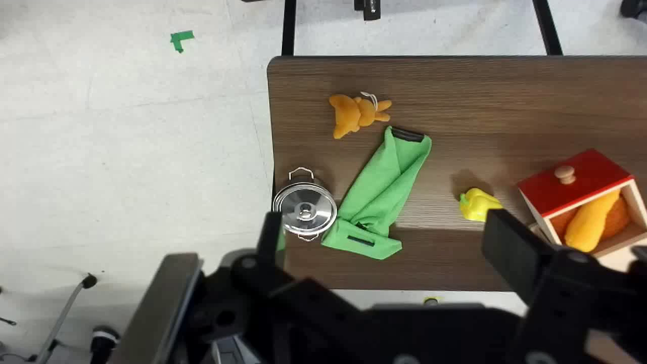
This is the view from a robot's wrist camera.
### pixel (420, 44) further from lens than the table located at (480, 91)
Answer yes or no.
Yes.

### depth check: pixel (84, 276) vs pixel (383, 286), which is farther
Pixel (84, 276).

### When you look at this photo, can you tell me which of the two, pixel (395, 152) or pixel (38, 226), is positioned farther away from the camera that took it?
Pixel (38, 226).

